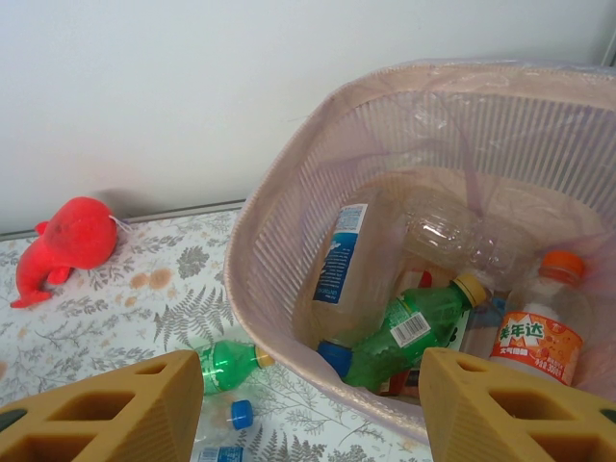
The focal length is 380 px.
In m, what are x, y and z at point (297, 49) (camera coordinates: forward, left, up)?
(0.488, 0.014, 0.233)

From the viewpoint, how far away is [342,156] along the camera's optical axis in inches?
12.71

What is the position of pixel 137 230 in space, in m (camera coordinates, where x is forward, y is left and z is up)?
(0.707, 0.321, -0.001)

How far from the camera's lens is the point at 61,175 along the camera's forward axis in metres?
0.699

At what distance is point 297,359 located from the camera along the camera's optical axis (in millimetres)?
183

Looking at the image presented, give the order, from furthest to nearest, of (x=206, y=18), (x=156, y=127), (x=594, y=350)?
(x=156, y=127) > (x=206, y=18) > (x=594, y=350)

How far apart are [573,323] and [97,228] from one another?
2.191ft

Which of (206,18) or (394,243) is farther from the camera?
(206,18)

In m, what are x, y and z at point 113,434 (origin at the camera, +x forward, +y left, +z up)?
(0.058, 0.030, -0.031)

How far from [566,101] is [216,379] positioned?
1.425 ft

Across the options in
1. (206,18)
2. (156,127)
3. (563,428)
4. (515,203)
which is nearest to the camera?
(563,428)

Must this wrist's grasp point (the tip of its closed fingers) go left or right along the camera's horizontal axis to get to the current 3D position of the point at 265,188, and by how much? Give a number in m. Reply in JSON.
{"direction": "left", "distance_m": 0.030}

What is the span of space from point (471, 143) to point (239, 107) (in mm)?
360

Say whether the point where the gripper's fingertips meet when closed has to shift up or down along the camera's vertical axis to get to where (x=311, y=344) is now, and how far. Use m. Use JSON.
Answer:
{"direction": "down", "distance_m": 0.059}

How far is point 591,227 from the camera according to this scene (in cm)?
30.4

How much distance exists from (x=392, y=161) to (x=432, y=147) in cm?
3.9

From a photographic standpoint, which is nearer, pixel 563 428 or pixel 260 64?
pixel 563 428

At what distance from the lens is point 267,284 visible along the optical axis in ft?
0.851

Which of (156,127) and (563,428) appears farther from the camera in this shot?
(156,127)

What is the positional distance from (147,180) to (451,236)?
559 mm

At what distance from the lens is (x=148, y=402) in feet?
0.218

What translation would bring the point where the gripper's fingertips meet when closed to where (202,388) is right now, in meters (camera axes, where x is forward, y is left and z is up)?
(0.003, 0.028, -0.006)

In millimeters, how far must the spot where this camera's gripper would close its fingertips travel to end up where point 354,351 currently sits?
244

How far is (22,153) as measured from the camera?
25.87 inches

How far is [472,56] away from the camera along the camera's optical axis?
19.25 inches

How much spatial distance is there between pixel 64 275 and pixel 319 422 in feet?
1.701

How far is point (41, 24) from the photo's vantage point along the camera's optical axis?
1.548ft
